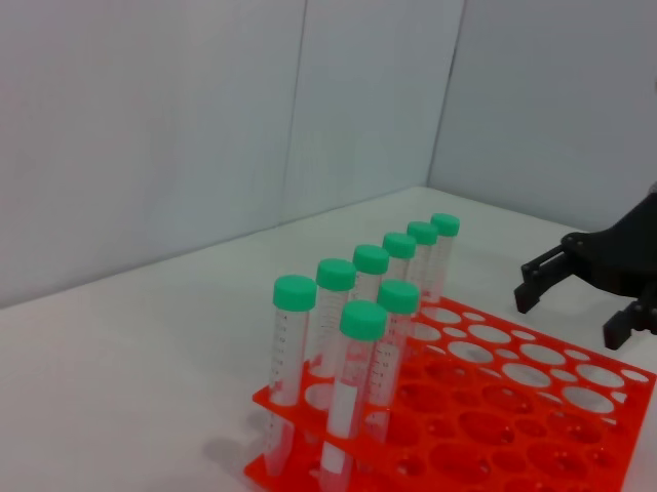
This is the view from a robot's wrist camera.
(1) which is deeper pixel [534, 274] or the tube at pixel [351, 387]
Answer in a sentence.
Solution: The farther one is pixel [534, 274].
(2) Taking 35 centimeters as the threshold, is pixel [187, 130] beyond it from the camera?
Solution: Yes
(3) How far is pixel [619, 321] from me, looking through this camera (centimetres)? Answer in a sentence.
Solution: Pixel [619, 321] sits about 45.7 centimeters away.
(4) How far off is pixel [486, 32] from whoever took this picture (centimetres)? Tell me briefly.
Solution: 91.8 centimeters.
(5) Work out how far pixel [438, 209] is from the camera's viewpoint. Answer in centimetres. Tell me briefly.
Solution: 90.4 centimeters from the camera.
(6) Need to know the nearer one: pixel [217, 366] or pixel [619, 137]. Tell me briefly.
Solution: Pixel [217, 366], by the look of it.
